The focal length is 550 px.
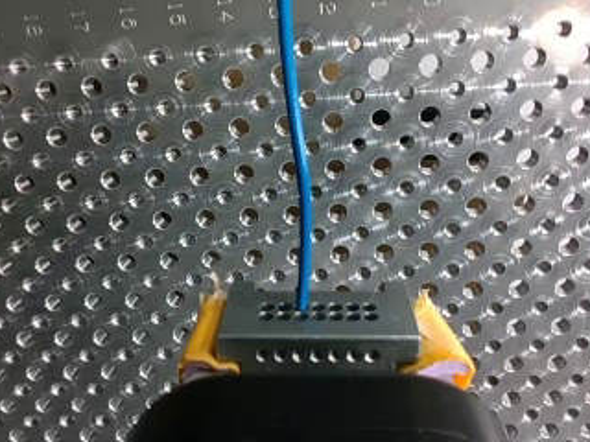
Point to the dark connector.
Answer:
[319,321]

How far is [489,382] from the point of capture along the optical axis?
27.1 centimetres

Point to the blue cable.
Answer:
(301, 185)

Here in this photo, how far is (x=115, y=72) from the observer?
0.770 feet

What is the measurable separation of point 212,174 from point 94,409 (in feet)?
0.482

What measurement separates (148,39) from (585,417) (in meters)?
0.268

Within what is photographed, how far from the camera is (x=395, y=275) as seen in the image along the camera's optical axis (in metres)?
0.254

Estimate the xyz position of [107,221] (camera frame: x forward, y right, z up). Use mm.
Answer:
(257, -86, -1)

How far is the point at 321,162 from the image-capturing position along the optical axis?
0.239m

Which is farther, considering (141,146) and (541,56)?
(141,146)

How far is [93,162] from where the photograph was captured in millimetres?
249

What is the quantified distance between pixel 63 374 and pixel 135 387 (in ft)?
0.121

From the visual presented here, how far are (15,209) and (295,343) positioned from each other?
20.5 centimetres

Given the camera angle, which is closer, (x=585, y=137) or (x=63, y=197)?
(x=585, y=137)

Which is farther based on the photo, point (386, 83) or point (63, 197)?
point (63, 197)

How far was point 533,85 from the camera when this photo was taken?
0.724 ft

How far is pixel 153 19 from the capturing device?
0.226m

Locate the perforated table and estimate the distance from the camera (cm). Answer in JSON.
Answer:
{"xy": [517, 185], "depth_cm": 23.4}

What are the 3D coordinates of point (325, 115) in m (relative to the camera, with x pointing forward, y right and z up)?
(0.232, 0.013, 0.044)

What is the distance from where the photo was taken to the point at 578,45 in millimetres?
215
